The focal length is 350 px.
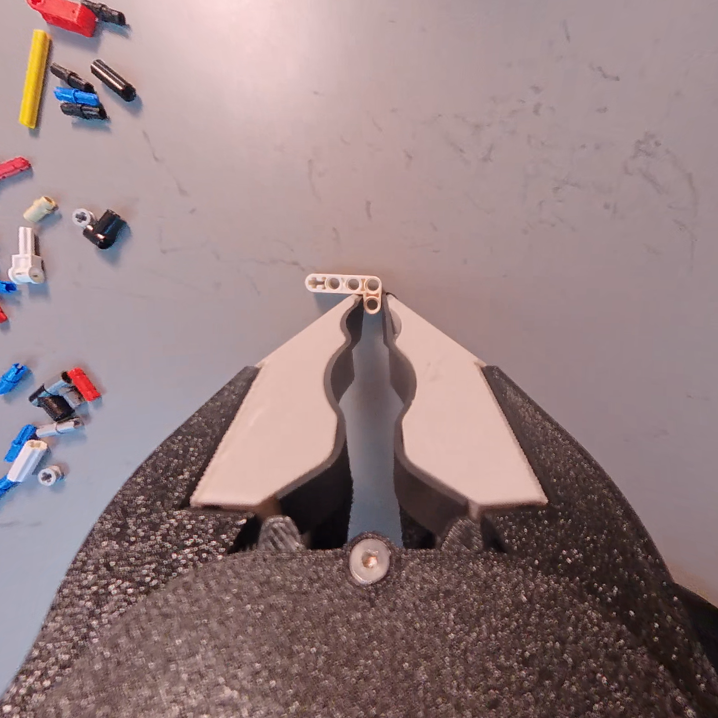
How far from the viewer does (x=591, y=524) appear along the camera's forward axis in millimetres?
61

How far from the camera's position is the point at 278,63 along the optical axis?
0.482 ft

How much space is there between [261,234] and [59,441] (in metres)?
0.127

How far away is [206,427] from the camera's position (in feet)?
0.268

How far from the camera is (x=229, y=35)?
0.147m

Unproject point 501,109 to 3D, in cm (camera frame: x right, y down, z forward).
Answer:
(6.2, -10.9, 14.3)

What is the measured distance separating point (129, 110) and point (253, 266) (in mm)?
85

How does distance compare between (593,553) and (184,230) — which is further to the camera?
(184,230)

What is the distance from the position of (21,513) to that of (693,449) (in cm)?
29.6

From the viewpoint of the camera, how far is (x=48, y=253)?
159 millimetres

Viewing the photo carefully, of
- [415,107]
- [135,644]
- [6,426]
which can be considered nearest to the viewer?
[135,644]

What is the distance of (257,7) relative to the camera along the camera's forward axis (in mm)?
145

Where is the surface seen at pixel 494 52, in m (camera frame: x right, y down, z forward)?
(0.059, -0.133, 0.141)

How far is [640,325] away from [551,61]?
4.77 inches

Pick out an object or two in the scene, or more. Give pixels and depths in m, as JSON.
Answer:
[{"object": "grey table", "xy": [505, 121], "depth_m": 0.143}, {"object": "small white L-shaped beam", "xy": [345, 283], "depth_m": 0.145}, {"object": "yellow axle", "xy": [34, 77], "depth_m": 0.149}, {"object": "red connector", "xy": [65, 12], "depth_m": 0.142}]

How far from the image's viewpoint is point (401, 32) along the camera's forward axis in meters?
0.143

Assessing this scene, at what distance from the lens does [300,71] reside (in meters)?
0.147

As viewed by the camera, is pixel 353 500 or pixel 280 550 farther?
pixel 353 500
